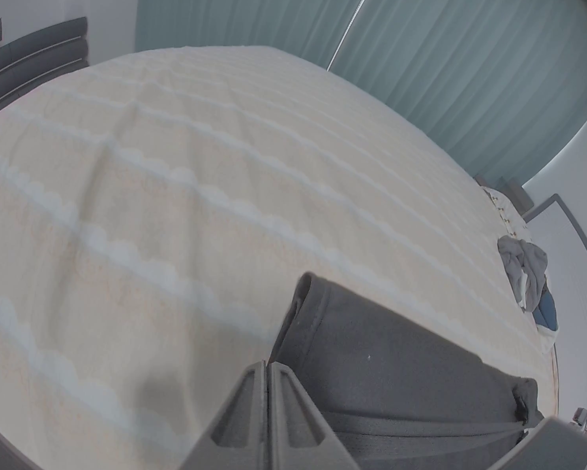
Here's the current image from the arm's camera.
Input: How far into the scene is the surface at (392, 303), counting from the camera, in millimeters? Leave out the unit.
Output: 167
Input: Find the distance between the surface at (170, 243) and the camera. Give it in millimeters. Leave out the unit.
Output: 115
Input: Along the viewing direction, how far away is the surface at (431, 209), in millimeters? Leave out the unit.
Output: 330
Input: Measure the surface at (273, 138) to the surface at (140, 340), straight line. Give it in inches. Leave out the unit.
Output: 9.3
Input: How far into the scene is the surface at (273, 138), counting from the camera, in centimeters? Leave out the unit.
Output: 23.5
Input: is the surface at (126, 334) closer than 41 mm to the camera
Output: Nope.
